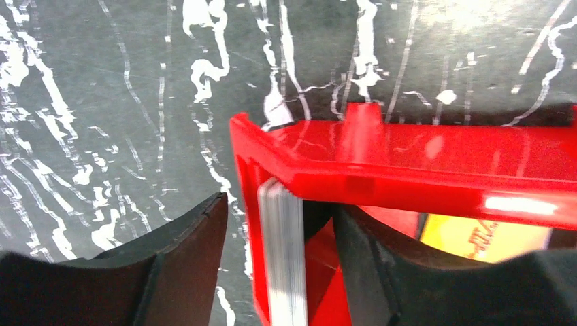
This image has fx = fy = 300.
> what depth is the spot at 203,192 at
Use a full sentence.
In this image, the depth of the spot at 203,192 is roughly 19.0 cm.
> what depth is the spot at 469,77 at
Use a full sentence.
In this image, the depth of the spot at 469,77 is roughly 12.6 cm.
> what depth is the spot at 175,118 at
Use a full sentence.
In this image, the depth of the spot at 175,118 is roughly 17.1 cm.
> what depth is the spot at 201,276 at
Use a full sentence.
In this image, the depth of the spot at 201,276 is roughly 10.0 cm.
> what depth is the spot at 463,130 at
Use a full sentence.
In this image, the depth of the spot at 463,130 is roughly 13.0 cm.
